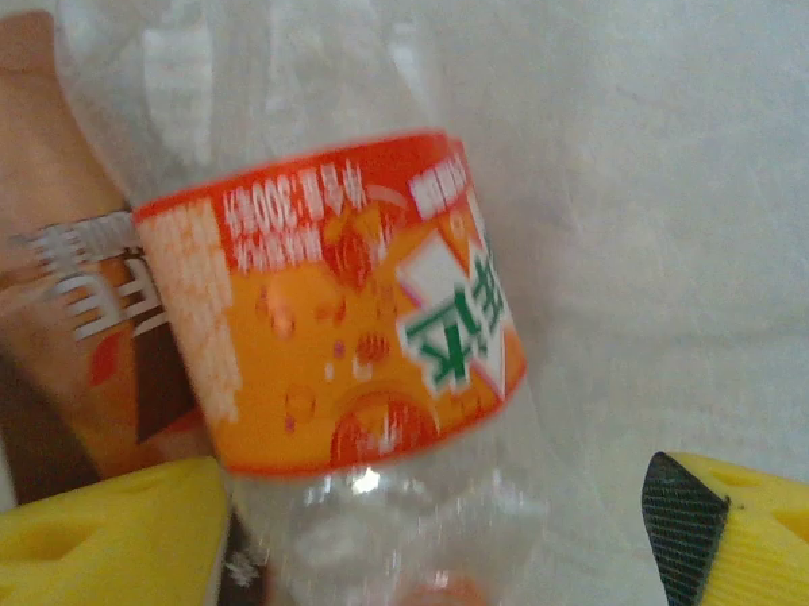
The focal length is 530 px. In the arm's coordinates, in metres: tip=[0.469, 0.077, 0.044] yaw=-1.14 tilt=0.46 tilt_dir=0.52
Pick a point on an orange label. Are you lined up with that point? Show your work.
Orange label: pixel (338, 350)
Where the gripper would land: (439, 436)
Gap right in the picture ≈ -0.011 m
Gap up in the picture ≈ 0.027 m
Picture right, in the arm's axes = (cos(yaw), sin(yaw)) = (cos(-1.14), sin(-1.14)) = (0.418, -0.909)
Picture up, in the arm's axes = (-sin(yaw), cos(yaw)) = (0.909, 0.418)
Move = gap right × picture right + gap up × picture up = -0.011 × (0.418, -0.909) + 0.027 × (0.909, 0.418) = (0.020, 0.021) m
Target = tip + move = (0.469, 0.077) + (0.020, 0.021) = (0.489, 0.098) m
Distance to move = √(0.020² + 0.021²) = 0.029 m
Lined up (within 0.02 m)? 0.029 ≥ 0.02, so no
